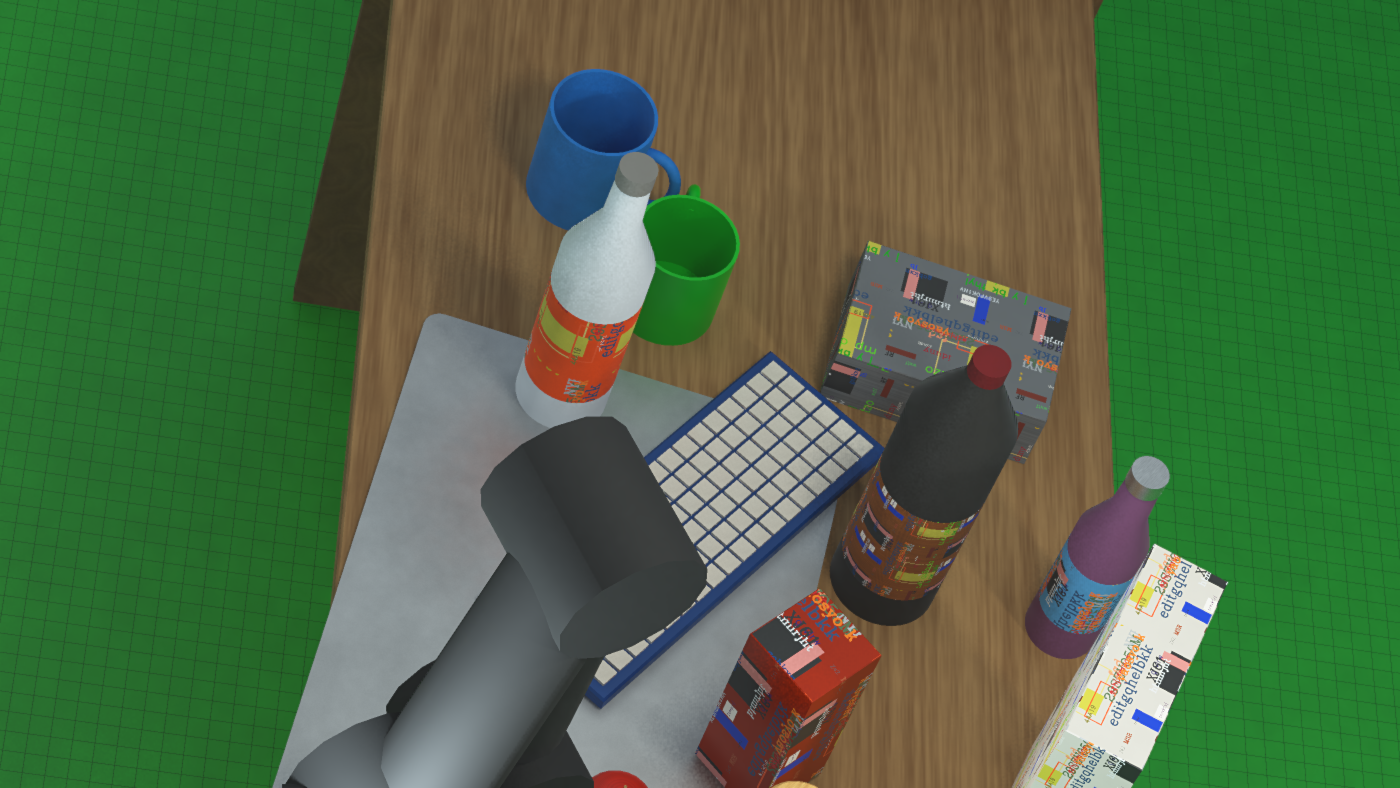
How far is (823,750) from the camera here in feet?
9.510

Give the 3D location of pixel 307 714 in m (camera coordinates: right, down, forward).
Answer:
(-0.297, 0.243, 2.876)

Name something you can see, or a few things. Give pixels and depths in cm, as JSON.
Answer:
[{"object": "bottle", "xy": [926, 491], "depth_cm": 289.2}]

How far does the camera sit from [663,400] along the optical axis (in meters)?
3.117

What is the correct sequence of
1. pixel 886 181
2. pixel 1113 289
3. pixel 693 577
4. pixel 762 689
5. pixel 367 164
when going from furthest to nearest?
pixel 1113 289
pixel 367 164
pixel 886 181
pixel 762 689
pixel 693 577

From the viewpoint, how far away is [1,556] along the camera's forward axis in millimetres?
3660

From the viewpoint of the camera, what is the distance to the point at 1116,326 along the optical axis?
162.86 inches

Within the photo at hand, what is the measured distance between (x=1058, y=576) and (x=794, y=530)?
0.217 metres

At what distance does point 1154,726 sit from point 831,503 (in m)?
0.496

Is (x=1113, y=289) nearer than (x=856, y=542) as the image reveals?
No

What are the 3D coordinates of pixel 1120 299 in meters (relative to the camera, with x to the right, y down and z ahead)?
(0.460, -0.103, 4.160)

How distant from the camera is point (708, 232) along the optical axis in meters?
3.151

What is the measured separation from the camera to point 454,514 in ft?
9.869

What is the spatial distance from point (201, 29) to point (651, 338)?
1.113 m

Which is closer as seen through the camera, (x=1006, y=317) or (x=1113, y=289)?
(x=1006, y=317)

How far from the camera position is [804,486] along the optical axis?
3083 mm

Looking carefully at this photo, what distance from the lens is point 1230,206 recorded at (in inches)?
168.23

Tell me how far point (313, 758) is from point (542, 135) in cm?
80.8
